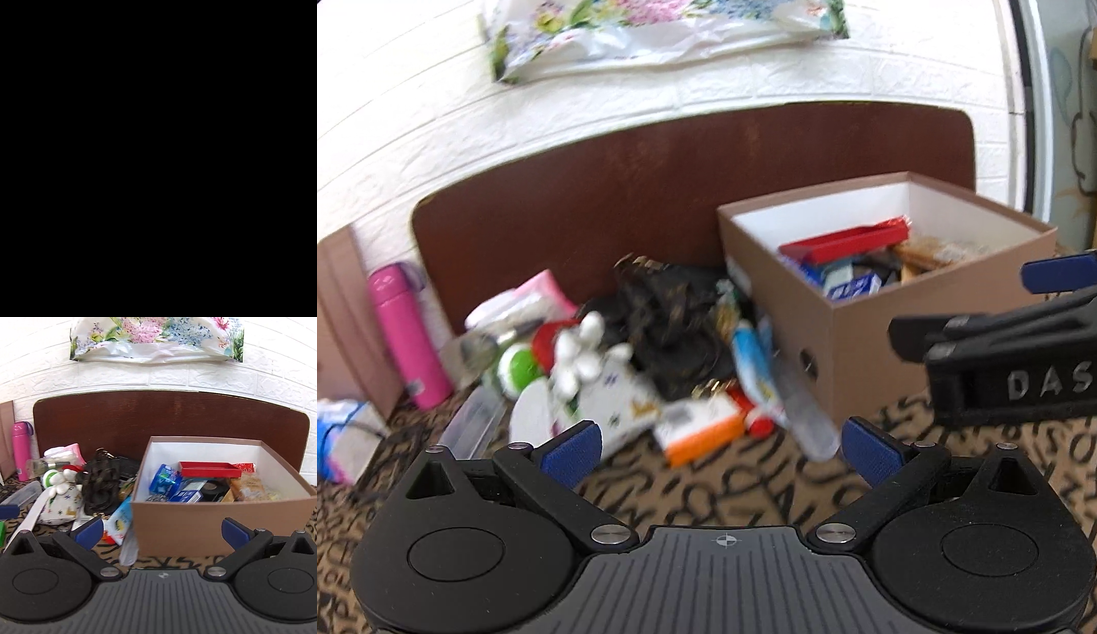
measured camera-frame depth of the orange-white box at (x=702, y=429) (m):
0.283
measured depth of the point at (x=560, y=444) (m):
0.108
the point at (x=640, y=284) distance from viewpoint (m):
0.374
